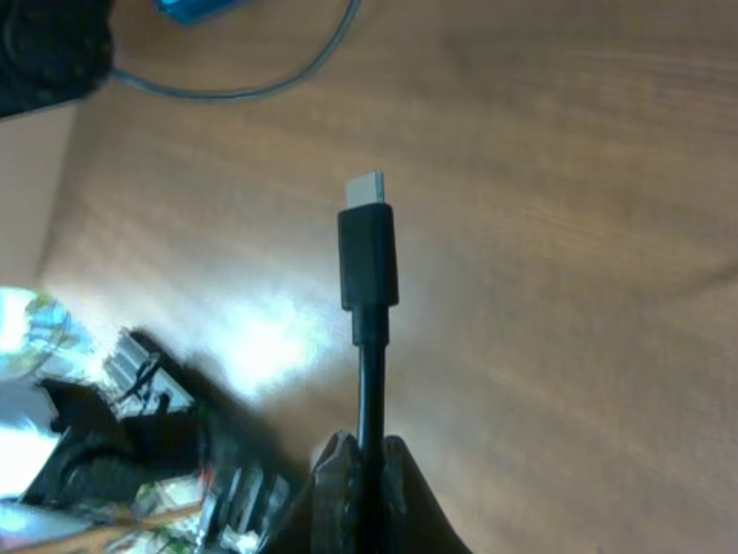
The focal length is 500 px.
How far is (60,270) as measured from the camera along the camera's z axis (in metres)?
0.772

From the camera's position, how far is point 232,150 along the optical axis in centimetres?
52.2

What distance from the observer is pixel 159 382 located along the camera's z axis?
0.505 m

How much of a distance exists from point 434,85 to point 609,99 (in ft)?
0.423

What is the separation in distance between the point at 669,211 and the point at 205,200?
44.2cm

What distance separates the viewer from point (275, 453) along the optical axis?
43.6 cm

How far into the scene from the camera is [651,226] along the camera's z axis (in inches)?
10.69

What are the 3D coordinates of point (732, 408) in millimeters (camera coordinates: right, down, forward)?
(179, 64, 240)

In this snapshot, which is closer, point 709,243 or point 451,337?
point 709,243

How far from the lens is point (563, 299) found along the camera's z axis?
29.7 cm

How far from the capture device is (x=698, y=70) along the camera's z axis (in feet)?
0.869

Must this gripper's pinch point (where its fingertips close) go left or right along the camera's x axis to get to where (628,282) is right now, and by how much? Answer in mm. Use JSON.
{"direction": "right", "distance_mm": 144}

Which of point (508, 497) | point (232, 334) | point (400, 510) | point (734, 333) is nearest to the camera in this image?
point (400, 510)

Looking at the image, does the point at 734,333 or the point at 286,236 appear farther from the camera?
the point at 286,236

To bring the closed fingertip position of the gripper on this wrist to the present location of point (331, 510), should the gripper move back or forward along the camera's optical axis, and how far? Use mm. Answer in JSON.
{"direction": "back", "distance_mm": 31}

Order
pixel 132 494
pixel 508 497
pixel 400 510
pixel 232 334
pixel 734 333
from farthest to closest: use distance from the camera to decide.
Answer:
pixel 232 334 > pixel 132 494 > pixel 508 497 > pixel 734 333 > pixel 400 510

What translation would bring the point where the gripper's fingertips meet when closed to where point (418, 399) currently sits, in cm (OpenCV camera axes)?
(3.4, 5.2, 25.7)

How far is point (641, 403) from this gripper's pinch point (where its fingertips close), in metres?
0.227

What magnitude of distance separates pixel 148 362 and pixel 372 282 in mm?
499

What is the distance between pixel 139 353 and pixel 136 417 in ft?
0.461

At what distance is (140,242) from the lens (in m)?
0.622

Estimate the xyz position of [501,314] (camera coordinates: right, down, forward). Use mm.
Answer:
(86, 24, 320)

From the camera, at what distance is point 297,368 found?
16.93 inches

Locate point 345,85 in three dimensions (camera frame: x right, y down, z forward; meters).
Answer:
(-0.020, -0.165, 0.430)

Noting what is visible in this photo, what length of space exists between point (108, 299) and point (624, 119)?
2.075ft

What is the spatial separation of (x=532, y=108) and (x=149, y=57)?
555 millimetres

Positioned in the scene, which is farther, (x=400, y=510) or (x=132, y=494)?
(x=132, y=494)
